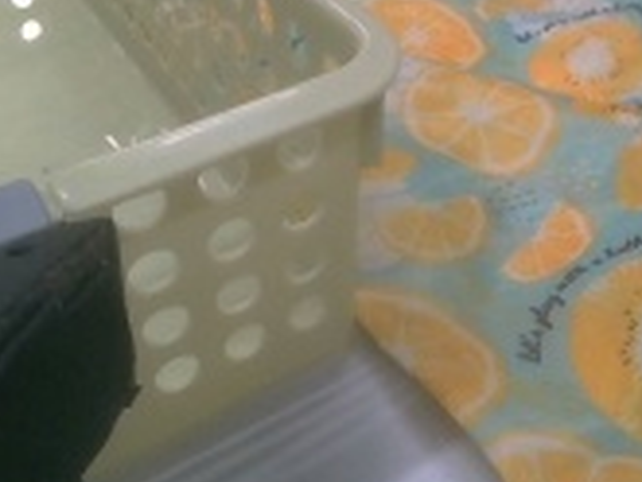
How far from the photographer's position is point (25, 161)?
271mm

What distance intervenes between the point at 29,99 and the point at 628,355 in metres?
0.209

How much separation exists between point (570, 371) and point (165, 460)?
0.095 metres

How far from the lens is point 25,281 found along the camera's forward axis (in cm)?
8.3

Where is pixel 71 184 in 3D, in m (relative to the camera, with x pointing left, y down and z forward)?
(0.035, -0.008, 0.126)

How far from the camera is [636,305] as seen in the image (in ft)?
0.676

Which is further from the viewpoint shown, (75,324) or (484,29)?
(484,29)

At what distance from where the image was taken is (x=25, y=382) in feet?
0.252

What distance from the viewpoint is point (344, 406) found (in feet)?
0.655

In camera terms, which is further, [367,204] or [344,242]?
[367,204]

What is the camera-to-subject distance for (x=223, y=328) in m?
0.175

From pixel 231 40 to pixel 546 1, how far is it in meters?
0.164

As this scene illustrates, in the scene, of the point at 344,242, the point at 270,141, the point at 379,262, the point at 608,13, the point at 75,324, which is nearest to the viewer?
the point at 75,324

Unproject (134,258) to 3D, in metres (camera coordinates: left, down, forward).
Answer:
(0.031, 0.003, 0.149)

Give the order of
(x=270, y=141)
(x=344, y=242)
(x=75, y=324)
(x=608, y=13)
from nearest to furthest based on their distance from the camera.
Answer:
1. (x=75, y=324)
2. (x=270, y=141)
3. (x=344, y=242)
4. (x=608, y=13)

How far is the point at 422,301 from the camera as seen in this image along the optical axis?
21.1 cm

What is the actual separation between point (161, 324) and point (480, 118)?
0.133 m

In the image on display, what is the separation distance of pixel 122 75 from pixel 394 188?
0.118 m

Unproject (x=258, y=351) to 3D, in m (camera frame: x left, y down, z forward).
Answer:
(0.013, 0.024, 0.187)

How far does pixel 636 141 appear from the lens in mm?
250

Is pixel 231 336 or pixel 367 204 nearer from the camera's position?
pixel 231 336

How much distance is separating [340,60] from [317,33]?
0.033 feet

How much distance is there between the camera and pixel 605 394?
0.636 ft
